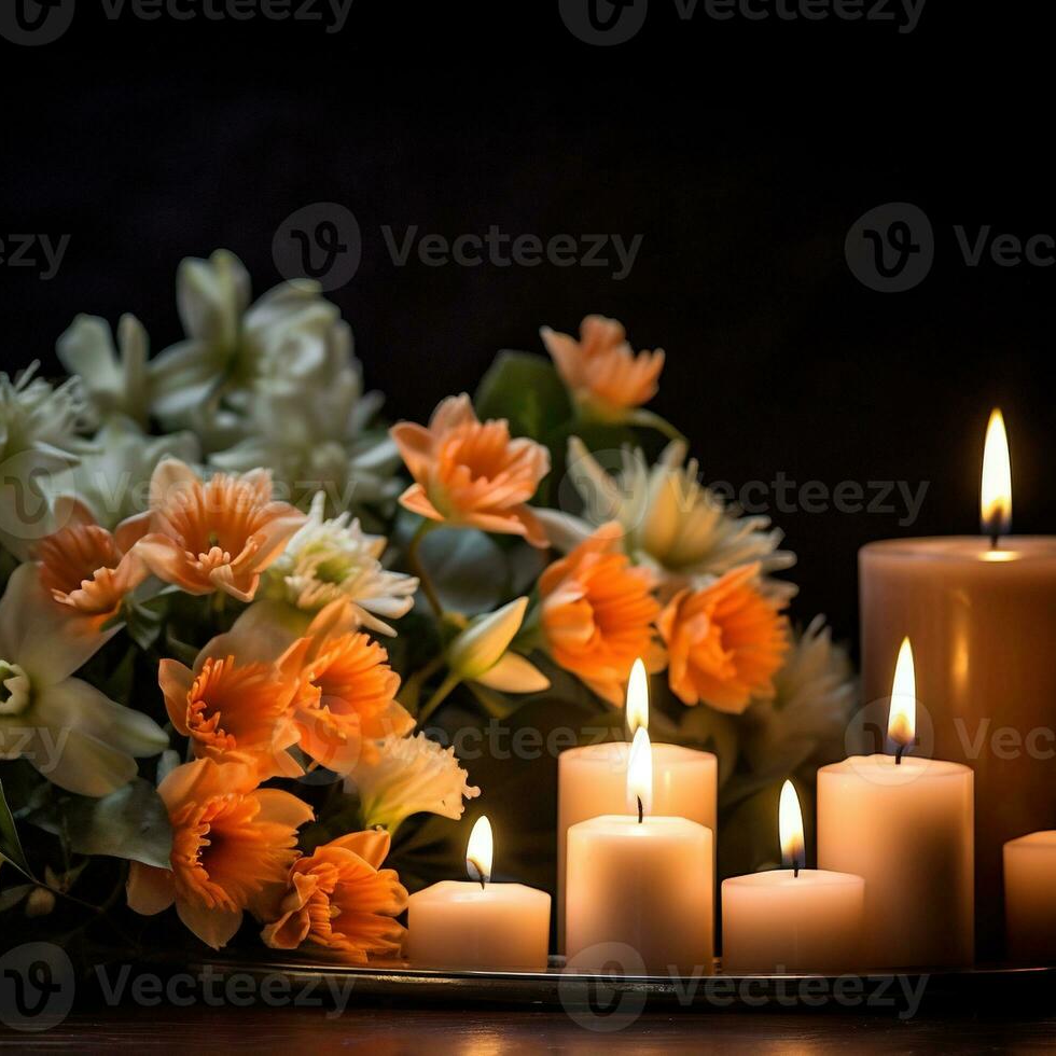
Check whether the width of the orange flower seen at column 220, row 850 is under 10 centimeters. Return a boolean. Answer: True
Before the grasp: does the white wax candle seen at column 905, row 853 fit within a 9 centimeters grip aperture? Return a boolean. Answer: True
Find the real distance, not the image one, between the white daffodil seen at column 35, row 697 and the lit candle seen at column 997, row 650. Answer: About 29.0 centimeters
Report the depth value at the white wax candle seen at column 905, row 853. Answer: About 77.5 centimeters
